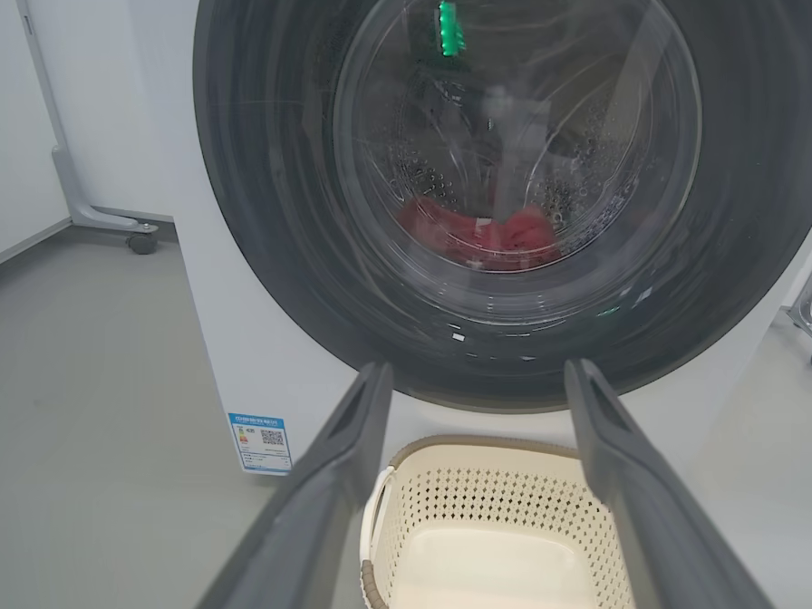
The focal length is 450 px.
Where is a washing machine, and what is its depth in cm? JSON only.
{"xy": [510, 224], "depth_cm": 44.8}
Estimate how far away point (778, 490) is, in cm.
66.7
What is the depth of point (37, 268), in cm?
87.4
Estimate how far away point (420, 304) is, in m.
0.407
